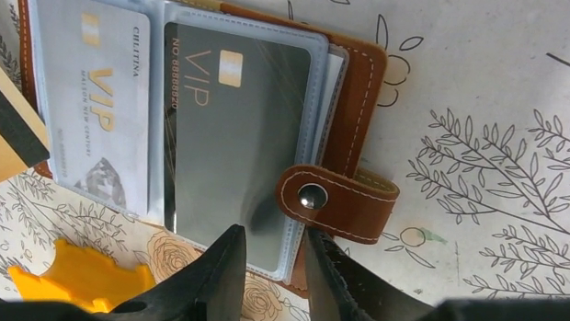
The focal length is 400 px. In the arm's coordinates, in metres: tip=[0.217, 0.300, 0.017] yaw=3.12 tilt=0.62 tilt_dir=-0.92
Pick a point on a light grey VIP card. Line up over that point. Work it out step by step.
Light grey VIP card: at (93, 35)
Where the gripper would land: (275, 233)
Error right in the picture ≈ -0.073 m
Error up in the picture ≈ 0.068 m
Picture right, in the arm's axes = (cos(yaw), sin(yaw)) = (cos(3.12), sin(3.12)) = (-1.000, 0.022)
Picture up, in the arm's axes = (-sin(yaw), cos(yaw)) = (-0.022, -1.000)
Move = error right × picture right + error up × picture up = -0.073 × (-1.000, 0.022) + 0.068 × (-0.022, -1.000) = (0.072, -0.070) m
Target = tip + move = (0.217, 0.300) + (0.072, -0.070) = (0.289, 0.230) m
Distance to move = √(0.072² + (-0.070)²) = 0.100 m
Already lined up (within 0.02 m)? 0.100 ≥ 0.02, so no
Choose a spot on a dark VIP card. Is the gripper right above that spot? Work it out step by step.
Dark VIP card: at (236, 76)
Where the gripper would land: (275, 233)
Error right in the picture ≈ -0.012 m
Error up in the picture ≈ 0.057 m
Picture right, in the arm's axes = (cos(yaw), sin(yaw)) = (cos(3.12), sin(3.12)) = (-1.000, 0.022)
Picture up, in the arm's axes = (-sin(yaw), cos(yaw)) = (-0.022, -1.000)
Move = error right × picture right + error up × picture up = -0.012 × (-1.000, 0.022) + 0.057 × (-0.022, -1.000) = (0.011, -0.057) m
Target = tip + move = (0.217, 0.300) + (0.011, -0.057) = (0.228, 0.243) m
Distance to move = √(0.011² + (-0.057)²) = 0.058 m
Lined up (within 0.02 m)? 0.058 ≥ 0.02, so no
